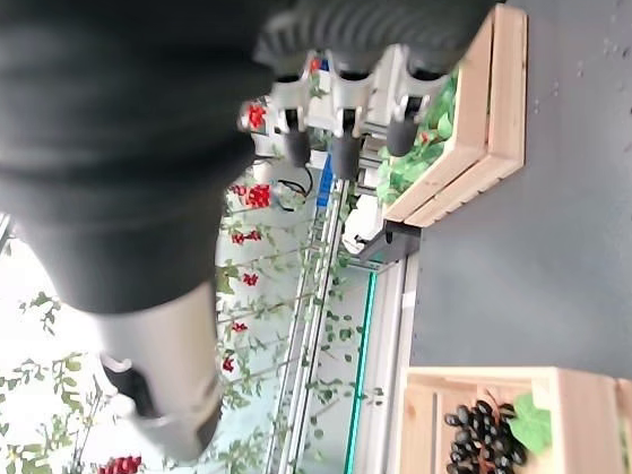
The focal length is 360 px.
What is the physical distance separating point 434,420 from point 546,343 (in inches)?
8.22

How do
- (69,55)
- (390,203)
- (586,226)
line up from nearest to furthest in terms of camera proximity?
(69,55), (586,226), (390,203)

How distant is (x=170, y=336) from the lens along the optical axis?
0.090 metres

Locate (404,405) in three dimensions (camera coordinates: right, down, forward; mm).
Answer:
(139, 267, 566)

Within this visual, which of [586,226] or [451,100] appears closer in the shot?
[586,226]

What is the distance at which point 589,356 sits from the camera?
41.0cm

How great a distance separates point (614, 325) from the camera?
388mm

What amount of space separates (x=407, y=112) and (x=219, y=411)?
154 millimetres

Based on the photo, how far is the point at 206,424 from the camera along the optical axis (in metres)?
0.137

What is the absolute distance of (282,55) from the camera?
0.094 m

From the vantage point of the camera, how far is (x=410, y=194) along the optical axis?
78.5 centimetres

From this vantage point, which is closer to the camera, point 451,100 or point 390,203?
point 451,100

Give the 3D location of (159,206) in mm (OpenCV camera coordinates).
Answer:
(-31, -6, 69)

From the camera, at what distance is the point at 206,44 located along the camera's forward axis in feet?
0.204

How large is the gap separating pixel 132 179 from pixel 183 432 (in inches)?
3.74

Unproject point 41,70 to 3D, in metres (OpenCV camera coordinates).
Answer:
(-0.042, -0.025, 0.053)

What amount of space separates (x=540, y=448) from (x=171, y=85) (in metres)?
0.552

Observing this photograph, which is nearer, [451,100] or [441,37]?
[441,37]

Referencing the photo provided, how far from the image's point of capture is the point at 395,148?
223 millimetres

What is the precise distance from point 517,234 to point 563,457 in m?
0.385

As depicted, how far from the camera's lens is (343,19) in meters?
0.085

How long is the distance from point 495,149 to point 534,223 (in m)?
0.139

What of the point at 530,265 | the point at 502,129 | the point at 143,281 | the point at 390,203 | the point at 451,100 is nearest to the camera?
the point at 143,281
